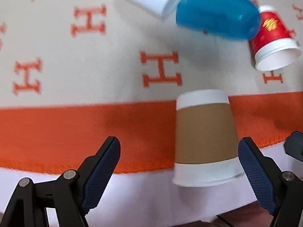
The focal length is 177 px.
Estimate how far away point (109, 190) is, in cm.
16.4
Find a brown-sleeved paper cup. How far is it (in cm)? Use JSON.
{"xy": [205, 138], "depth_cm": 14.3}
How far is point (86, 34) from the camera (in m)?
0.187
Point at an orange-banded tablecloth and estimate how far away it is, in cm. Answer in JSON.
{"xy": [34, 128], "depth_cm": 15.2}
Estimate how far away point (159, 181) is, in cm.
18.0
